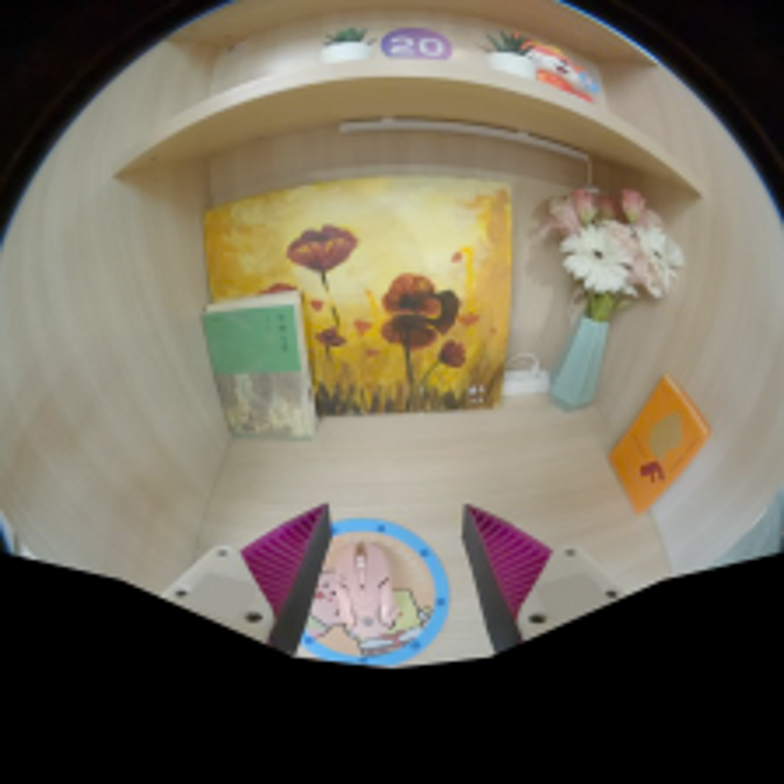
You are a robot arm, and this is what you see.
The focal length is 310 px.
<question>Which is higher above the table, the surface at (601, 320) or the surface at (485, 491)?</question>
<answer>the surface at (601, 320)</answer>
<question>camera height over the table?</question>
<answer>about 39.5 cm</answer>
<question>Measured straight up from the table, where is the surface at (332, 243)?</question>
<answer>about 29.8 cm</answer>
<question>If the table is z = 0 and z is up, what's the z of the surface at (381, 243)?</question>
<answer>about 29.2 cm</answer>
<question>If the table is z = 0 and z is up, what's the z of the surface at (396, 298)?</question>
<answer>about 20.8 cm</answer>
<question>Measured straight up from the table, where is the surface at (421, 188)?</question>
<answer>about 37.5 cm</answer>
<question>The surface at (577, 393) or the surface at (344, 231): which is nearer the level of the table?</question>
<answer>the surface at (577, 393)</answer>
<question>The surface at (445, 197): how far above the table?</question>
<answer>about 36.2 cm</answer>
